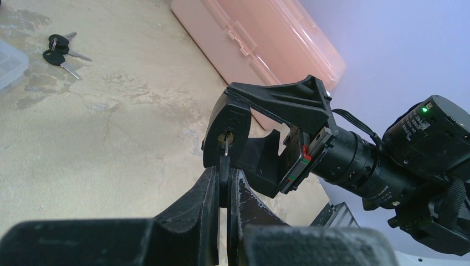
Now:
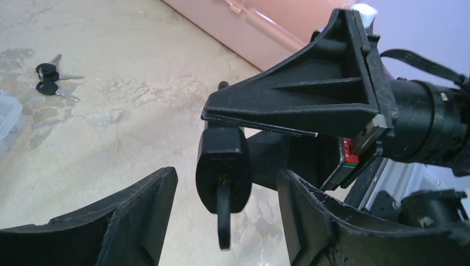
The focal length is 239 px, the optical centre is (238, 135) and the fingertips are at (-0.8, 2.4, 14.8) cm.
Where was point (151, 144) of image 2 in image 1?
[137, 142]
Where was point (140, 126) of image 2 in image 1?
[131, 122]
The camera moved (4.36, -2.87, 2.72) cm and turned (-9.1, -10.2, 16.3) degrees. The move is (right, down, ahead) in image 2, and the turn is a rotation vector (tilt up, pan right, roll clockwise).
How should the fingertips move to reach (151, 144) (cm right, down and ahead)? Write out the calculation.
Same point in image 1: (137, 142)
Lens distortion: small
Corrected for the turn = (137, 142) rotated by (9.1, 10.2, -16.3) degrees = (184, 126)
Shift in x = 184 - 151 = 33 px
Pixels from centre = 184 - 238 = -54 px
Depth = (focal length · move right - pixels from centre · move ahead) / shift = (239 · 4.36 - (-54) · 2.72) / 33 = (1042.04 - (-146.88)) / 33 = 1188.92 / 33 = 36.0 cm
Right of the camera = (x - centre x) · depth / focal length = (151 - 238) · 36.0 / 239 = -13.1 cm
Down from the camera = (y - centre y) · depth / focal length = (144 - 135) · 36.0 / 239 = 1.4 cm
Offset = (right, down, depth) - fingertips = (-13.1, 1.4, 36.0) - (-0.8, 2.4, 14.8) = (-12.3, -1.0, 21.2) cm
Would the fingertips close on that exact spot? no
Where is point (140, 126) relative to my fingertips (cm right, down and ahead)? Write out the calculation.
Same point in image 1: (131, 122)
Lens distortion: small
Corrected for the turn = (131, 122) rotated by (9.1, 10.2, -16.3) degrees = (173, 109)
Shift in x = 173 - 140 = 33 px
Pixels from centre = 173 - 238 = -65 px
Depth = (focal length · move right - pixels from centre · move ahead) / shift = (239 · 4.36 - (-65) · 2.72) / 33 = (1042.04 - (-176.8)) / 33 = 1218.84 / 33 = 36.9 cm
Right of the camera ≈ -15.3 cm
Down from the camera ≈ -1.3 cm
Offset = (right, down, depth) - fingertips = (-15.3, -1.3, 36.9) - (-0.8, 2.4, 14.8) = (-14.5, -3.7, 22.1) cm
Would the fingertips close on that exact spot? no
